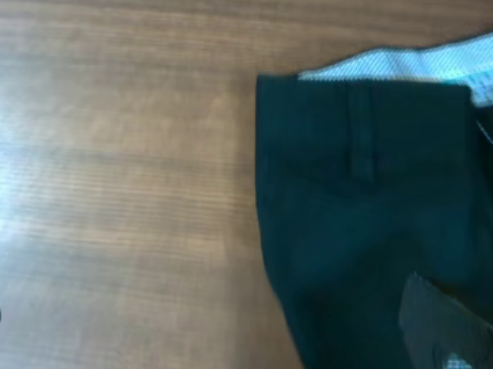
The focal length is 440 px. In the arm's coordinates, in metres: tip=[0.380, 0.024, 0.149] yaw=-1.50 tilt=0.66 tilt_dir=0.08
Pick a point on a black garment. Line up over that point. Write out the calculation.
Black garment: pixel (410, 183)
Spot straight below the gripper: (203, 260)
Offset right in the picture ≈ 0.097 m
Offset up in the picture ≈ 0.037 m
Picture right, in the arm's axes = (cos(yaw), sin(yaw)) = (cos(-1.50), sin(-1.50)) = (0.071, -0.997)
Picture up, in the arm's axes = (-sin(yaw), cos(yaw)) = (0.997, 0.071)
Move = offset right × picture right + offset up × picture up = 0.097 × (0.071, -0.997) + 0.037 × (0.997, 0.071) = (0.044, -0.094) m
Target = tip + move = (0.380, 0.024) + (0.044, -0.094) = (0.424, -0.070) m
Distance to move = √(0.044² + (-0.094)²) = 0.104 m
Already lined up (within 0.02 m)? 0.104 ≥ 0.02, so no
